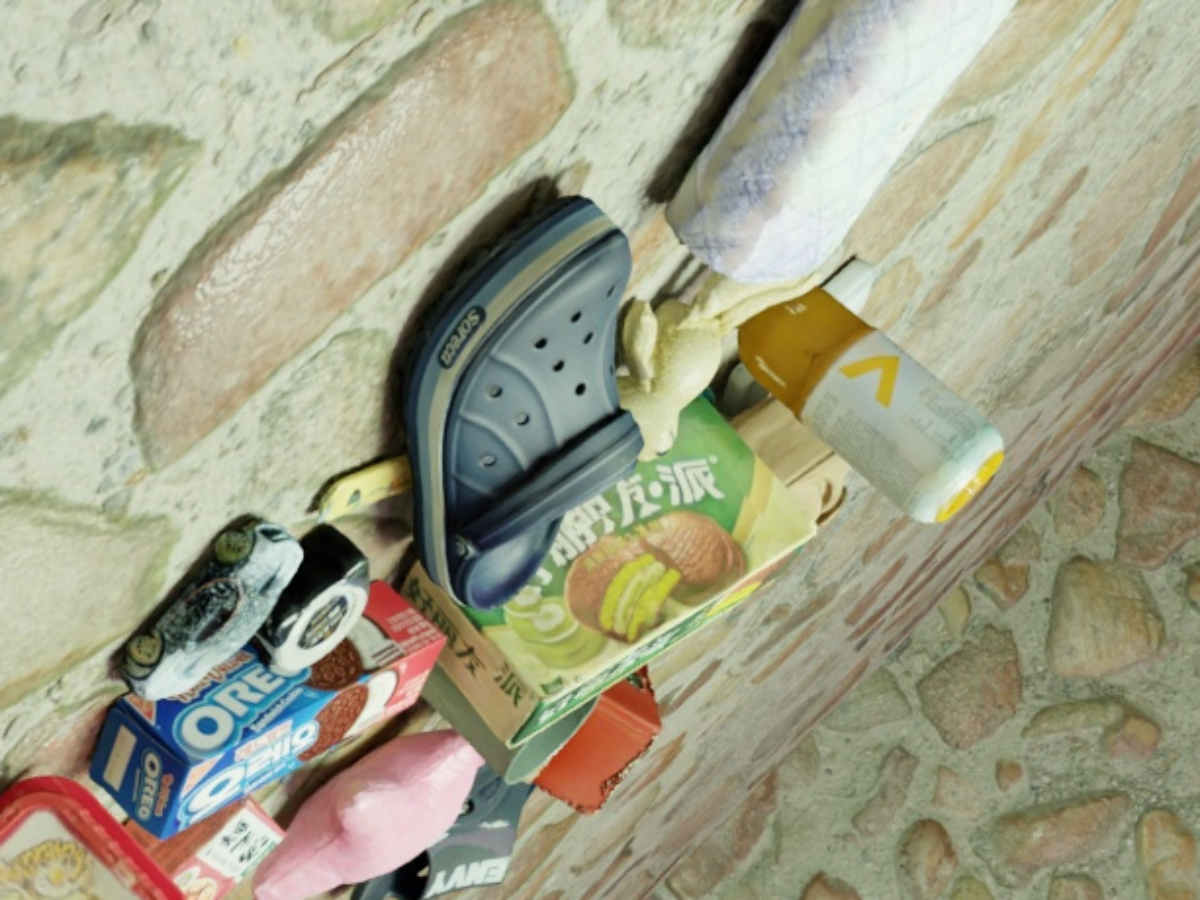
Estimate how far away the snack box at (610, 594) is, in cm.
105.3
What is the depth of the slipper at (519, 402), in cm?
86.4
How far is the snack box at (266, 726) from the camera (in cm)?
93.1
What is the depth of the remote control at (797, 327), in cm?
122.0
